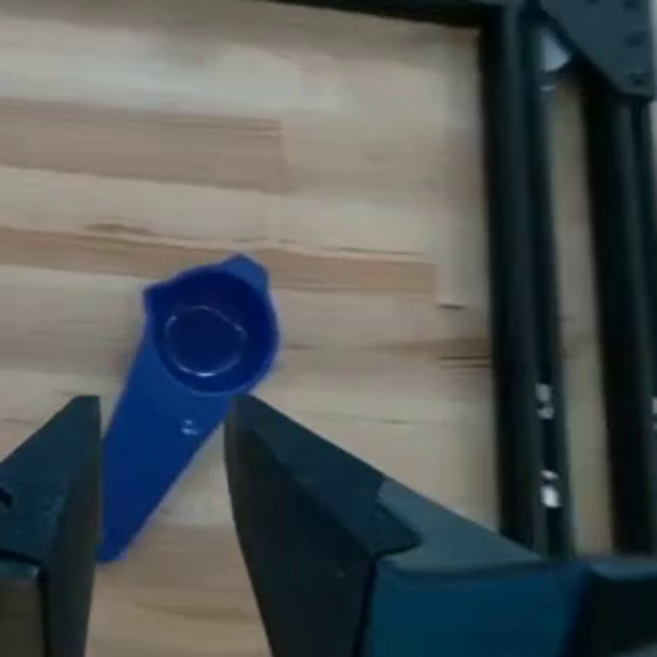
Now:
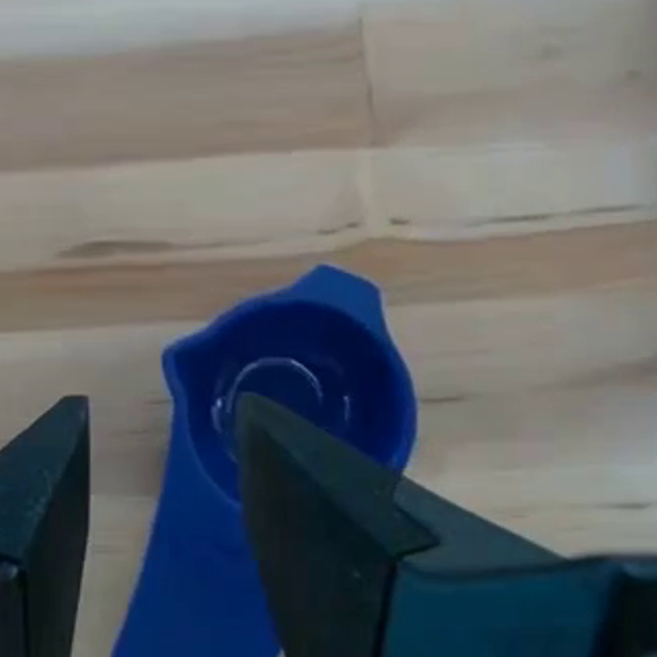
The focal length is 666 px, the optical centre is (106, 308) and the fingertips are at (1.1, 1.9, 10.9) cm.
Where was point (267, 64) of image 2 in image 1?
[222, 135]
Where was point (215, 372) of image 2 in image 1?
[169, 307]
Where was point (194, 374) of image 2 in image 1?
[156, 307]
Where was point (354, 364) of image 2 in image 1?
[248, 316]
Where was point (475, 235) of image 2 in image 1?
[329, 255]
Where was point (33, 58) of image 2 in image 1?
[81, 105]
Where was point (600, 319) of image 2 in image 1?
[390, 314]
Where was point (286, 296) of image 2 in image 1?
[218, 268]
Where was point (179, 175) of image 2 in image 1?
[161, 191]
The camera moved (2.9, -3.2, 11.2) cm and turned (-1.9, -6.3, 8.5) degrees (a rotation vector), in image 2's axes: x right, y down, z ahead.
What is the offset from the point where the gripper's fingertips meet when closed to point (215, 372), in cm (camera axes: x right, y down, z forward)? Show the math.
In image 1: (169, 307)
Lens distortion: small
Without the rotation = (169, 307) rotated by (1.9, 6.3, -8.5) degrees = (241, 270)
Disparity in y = 270 - 372 = -102 px
Pixels from centre = 270 - 308 = -38 px
Depth = (focal length · move down - pixels from centre · move ahead) / disparity = (666 · (-3.2) - (-38) · 11.2) / (-102) = (-2131.2 - (-425.6)) / (-102) = -1705.6 / (-102) = 16.7 cm
Right of the camera = (x - centre x) · depth / focal length = (215 - 106) · 16.7 / 666 = 2.7 cm
Down from the camera = (y - centre y) · depth / focal length = (372 - 308) · 16.7 / 666 = 1.6 cm
Offset = (right, down, depth) - fingertips = (2.7, 1.6, 16.7) - (1.1, 1.9, 10.9) = (1.6, -0.3, 5.8) cm
Would closing now pinch that exact spot? no
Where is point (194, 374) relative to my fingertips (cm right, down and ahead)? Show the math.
In image 1: (156, 307)
Lens distortion: small
Without the rotation = (156, 307) rotated by (1.9, 6.3, -8.5) degrees = (228, 272)
Disparity in y = 272 - 374 = -102 px
Pixels from centre = 272 - 308 = -36 px
Depth = (focal length · move down - pixels from centre · move ahead) / disparity = (666 · (-3.2) - (-36) · 11.2) / (-102) = (-2131.2 - (-403.2)) / (-102) = -1728 / (-102) = 16.9 cm
Right of the camera = (x - centre x) · depth / focal length = (194 - 106) · 16.9 / 666 = 2.2 cm
Down from the camera = (y - centre y) · depth / focal length = (374 - 308) · 16.9 / 666 = 1.7 cm
Offset = (right, down, depth) - fingertips = (2.2, 1.7, 16.9) - (1.1, 1.9, 10.9) = (1.1, -0.2, 6.0) cm
Would closing now pinch that exact spot? no
